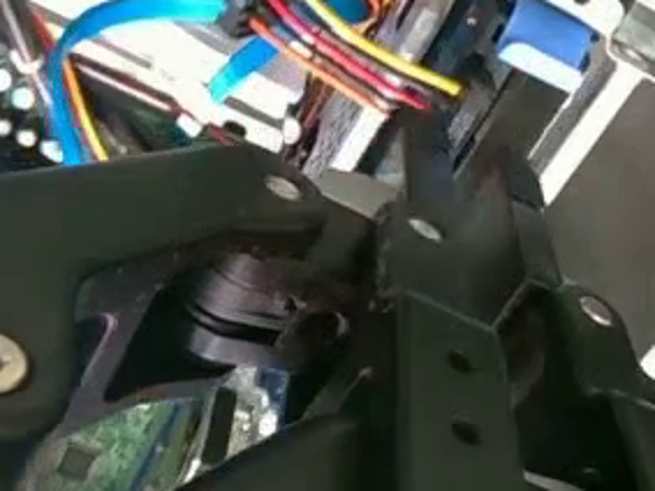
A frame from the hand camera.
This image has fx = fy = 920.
Report the depth value at the surface at 619,288. In mm, please. Answer in a sentence.
It's about 270 mm away.
Report the depth value at the surface at 570,306. In mm, please. Answer in a sentence.
It's about 122 mm away.
Report the depth value at the surface at 570,369. In mm, please. Answer in a sentence.
It's about 109 mm away.
Report the depth value at the surface at 406,378. In mm, please. Answer in a sentence.
It's about 84 mm away.
Report the depth value at the surface at 586,441. In mm, please. Answer in a sentence.
It's about 102 mm away.
Report the depth value at the surface at 528,357. In mm, please. Answer in a sentence.
It's about 121 mm away.
depth of the surface at 387,70
In mm, please. Tell me briefly.
179 mm or so.
In three-dimensional space, how far apart are the surface at 406,378 and the surface at 570,369, in mm? Tell me briefly.
~34 mm
